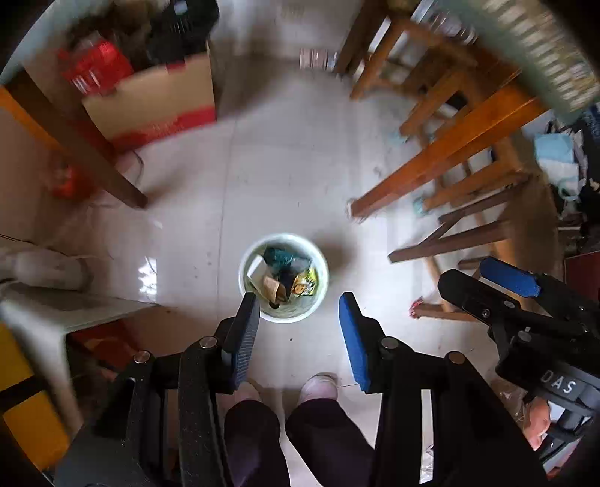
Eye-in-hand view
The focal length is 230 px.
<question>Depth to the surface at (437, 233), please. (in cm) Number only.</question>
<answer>59.7</answer>
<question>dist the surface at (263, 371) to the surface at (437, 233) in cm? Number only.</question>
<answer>64.6</answer>
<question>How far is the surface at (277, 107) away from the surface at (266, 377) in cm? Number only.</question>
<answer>88.7</answer>
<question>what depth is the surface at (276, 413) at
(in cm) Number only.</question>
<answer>55.8</answer>
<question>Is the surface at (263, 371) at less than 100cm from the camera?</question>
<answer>Yep</answer>
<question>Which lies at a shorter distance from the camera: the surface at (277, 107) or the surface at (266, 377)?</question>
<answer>surface at (266, 377)</answer>
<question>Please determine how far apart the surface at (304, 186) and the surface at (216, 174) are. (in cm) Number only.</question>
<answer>27.1</answer>
